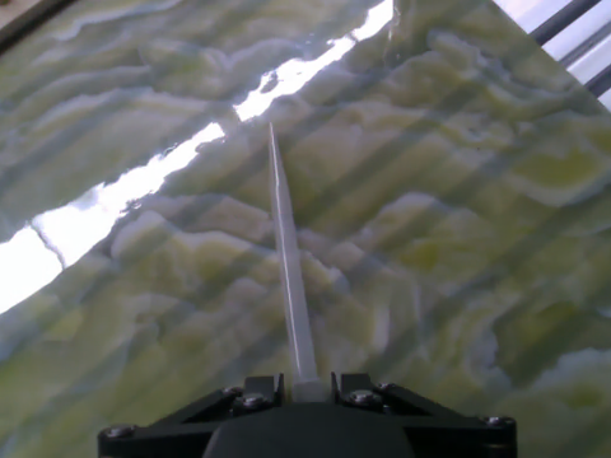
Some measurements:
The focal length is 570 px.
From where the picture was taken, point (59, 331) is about 28.7 cm away.
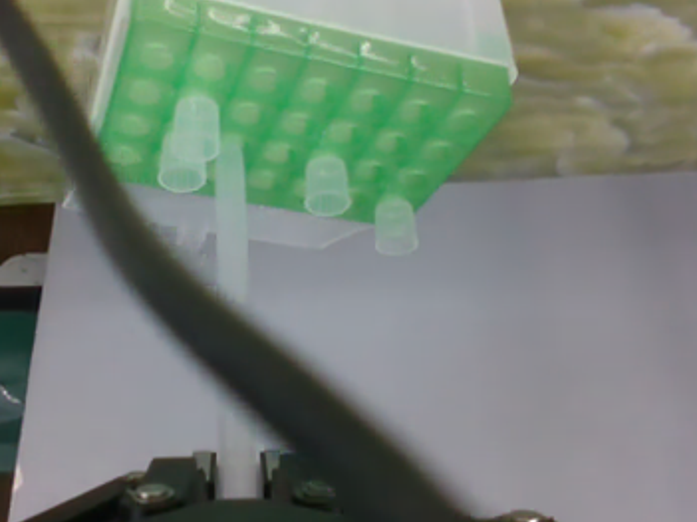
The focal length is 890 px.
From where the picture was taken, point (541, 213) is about 72.3 cm away.
